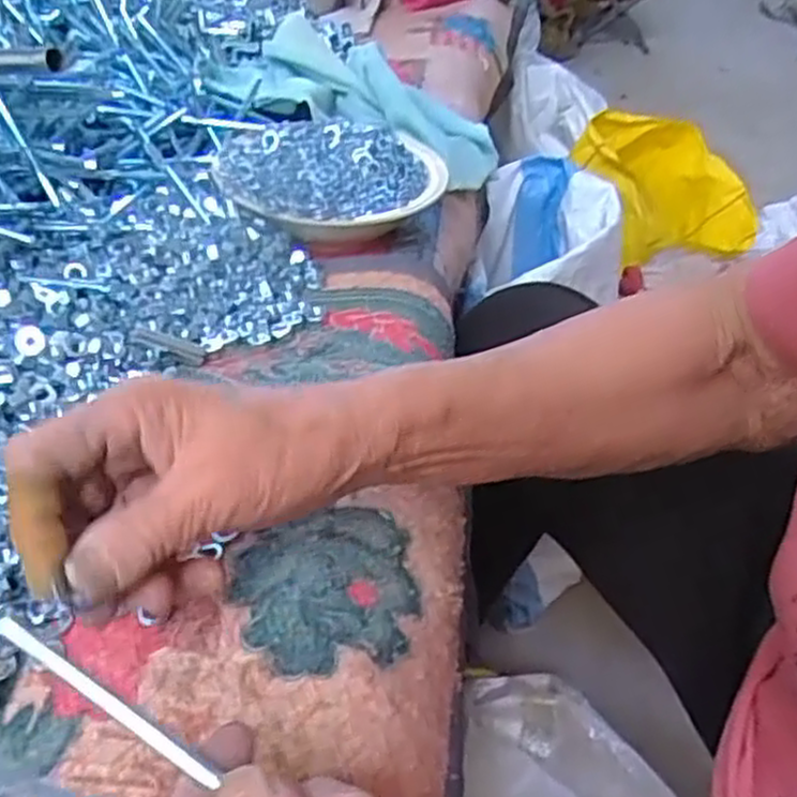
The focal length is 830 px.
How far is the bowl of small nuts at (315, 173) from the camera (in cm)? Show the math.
Edges: (216, 188), (449, 175)
Actual size ≈ 17.8 cm
Size in pixels = √((449 − 216)² + (188 − 175)²) = 233 px
Distance = focal length × actual size ÷ size in pixels = 830 × 17.8 ÷ 233 = 63.4 cm
